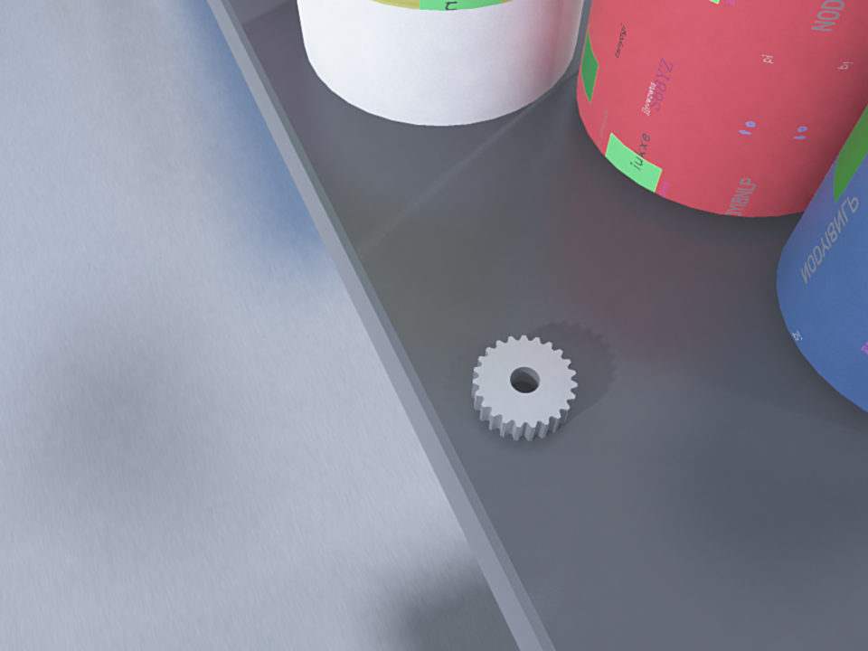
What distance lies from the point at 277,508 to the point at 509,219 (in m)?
0.715

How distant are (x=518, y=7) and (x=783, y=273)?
96mm

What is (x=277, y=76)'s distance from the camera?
255mm

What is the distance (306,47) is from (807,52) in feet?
0.493

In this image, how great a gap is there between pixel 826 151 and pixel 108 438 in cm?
87.3

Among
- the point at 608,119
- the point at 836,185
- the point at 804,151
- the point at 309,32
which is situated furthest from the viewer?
the point at 309,32

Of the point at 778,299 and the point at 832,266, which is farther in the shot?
the point at 778,299

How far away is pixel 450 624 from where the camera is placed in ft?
2.671

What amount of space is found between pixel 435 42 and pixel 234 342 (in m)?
0.810

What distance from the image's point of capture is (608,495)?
0.183m

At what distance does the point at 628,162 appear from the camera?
221mm

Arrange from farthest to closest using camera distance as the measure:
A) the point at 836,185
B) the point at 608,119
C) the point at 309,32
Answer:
the point at 309,32
the point at 608,119
the point at 836,185

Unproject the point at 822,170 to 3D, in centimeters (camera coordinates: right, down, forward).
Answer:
(9.6, -3.8, 20.4)

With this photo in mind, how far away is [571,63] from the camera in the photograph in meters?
0.257

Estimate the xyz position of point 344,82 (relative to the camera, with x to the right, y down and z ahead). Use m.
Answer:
(-0.026, -0.072, 0.242)

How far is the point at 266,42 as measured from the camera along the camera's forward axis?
26.3 centimetres

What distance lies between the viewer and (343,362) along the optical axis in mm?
971

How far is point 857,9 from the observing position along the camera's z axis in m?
0.162

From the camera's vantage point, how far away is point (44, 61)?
124.8 cm

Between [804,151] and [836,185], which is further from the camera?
[804,151]

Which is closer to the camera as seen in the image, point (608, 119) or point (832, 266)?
point (832, 266)

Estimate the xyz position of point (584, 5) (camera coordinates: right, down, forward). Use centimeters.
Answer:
(5.0, -10.6, 27.2)

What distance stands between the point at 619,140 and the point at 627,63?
0.023m
